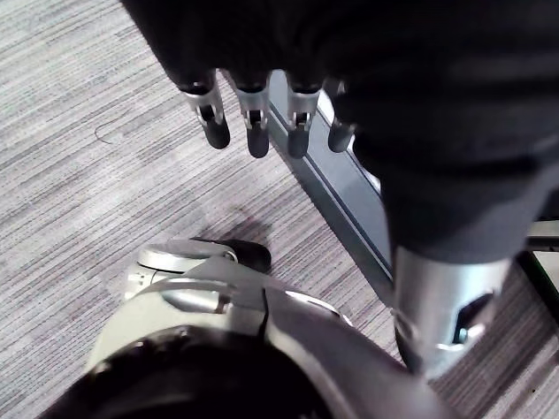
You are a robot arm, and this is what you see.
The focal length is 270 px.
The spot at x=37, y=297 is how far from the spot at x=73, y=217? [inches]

Straight line: 6.3 in.

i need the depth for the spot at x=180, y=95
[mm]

587 mm.

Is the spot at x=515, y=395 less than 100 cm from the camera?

Yes

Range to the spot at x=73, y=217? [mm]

Depth: 530 mm.

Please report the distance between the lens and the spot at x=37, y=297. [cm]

50.4 cm from the camera.

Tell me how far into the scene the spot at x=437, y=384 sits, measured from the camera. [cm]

That's 57.5 cm.

